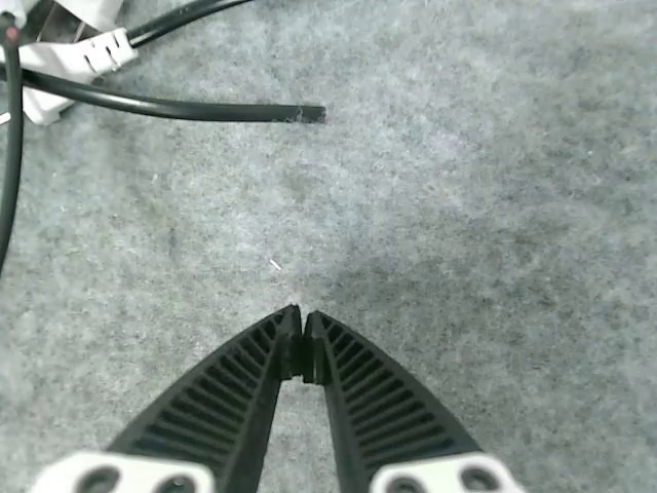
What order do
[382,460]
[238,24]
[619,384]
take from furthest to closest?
[238,24] > [619,384] > [382,460]

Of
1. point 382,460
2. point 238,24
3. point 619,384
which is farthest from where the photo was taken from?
point 238,24

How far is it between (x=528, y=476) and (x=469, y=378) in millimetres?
31

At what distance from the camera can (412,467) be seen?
0.071 m

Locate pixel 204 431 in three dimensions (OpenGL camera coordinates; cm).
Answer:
(-2.1, -3.3, -8.2)

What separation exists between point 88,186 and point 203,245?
4.7 centimetres

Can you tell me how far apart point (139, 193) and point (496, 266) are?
120mm

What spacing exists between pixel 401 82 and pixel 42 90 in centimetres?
11.5

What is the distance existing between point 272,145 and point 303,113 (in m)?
0.015

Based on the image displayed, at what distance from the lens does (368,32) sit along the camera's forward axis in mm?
155

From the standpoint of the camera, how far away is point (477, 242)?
14.4 centimetres

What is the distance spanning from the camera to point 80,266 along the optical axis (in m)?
0.160

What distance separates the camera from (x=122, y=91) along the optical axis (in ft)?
0.543

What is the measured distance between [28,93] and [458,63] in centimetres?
14.3

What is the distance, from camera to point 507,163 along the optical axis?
0.145 metres

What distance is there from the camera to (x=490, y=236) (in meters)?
0.143

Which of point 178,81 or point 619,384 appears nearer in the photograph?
point 619,384

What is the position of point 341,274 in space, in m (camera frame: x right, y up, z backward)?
(0.006, -0.011, -0.148)

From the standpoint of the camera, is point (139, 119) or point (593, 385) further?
point (139, 119)

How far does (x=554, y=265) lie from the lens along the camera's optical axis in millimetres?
140

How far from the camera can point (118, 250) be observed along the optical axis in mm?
159

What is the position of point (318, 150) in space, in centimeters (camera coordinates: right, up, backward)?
(-0.1, 3.0, -15.3)
